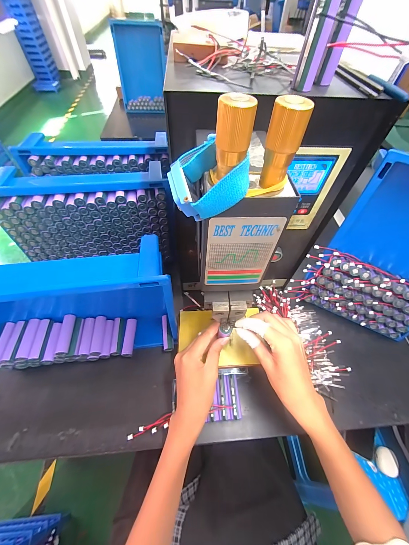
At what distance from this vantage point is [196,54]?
0.759ft

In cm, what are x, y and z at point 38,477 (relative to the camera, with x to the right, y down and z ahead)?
(-61.4, 75.7, 85.9)

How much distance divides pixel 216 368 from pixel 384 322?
35.5 centimetres

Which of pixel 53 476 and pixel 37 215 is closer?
pixel 37 215

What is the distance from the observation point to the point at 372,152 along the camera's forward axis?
0.242 metres

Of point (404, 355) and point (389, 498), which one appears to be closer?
point (404, 355)

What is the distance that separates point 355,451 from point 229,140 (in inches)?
31.99

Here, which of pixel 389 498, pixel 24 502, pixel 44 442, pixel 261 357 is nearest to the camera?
pixel 261 357

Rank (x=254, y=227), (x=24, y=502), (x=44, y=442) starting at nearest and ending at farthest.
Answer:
(x=254, y=227)
(x=44, y=442)
(x=24, y=502)

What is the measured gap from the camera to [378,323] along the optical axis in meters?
0.434

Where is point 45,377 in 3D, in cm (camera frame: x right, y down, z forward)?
(-27.2, 17.9, 39.2)

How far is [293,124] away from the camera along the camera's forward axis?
5.04 inches

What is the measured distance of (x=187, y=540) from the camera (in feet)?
1.257

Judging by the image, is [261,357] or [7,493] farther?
[7,493]

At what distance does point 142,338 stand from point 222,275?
0.268 m

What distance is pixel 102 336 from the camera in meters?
0.406

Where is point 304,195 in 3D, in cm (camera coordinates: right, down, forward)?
(13.8, -10.7, 29.9)

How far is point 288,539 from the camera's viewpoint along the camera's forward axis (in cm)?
37.4

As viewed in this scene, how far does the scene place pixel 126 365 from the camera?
16.18 inches

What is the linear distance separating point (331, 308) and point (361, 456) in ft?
1.455

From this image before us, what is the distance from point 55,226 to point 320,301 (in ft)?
1.783

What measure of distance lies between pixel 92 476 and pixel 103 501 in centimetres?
9.3

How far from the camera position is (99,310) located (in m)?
0.422
